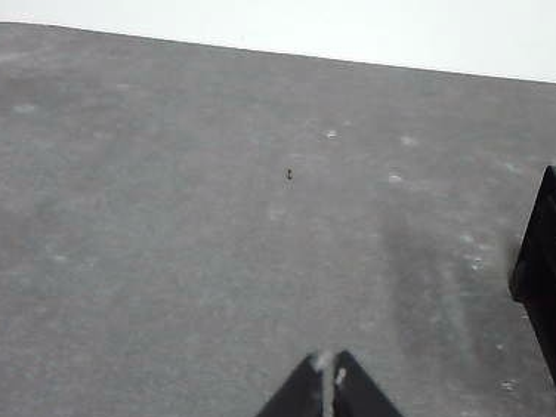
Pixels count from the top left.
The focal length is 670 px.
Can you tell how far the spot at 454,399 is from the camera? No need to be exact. 29 centimeters.
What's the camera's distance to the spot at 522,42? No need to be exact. 68 centimeters.
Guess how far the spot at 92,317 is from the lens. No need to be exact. 33 centimeters.
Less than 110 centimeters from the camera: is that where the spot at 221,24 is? Yes.
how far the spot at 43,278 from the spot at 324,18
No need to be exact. 44 centimeters.
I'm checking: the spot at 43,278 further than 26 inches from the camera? No.
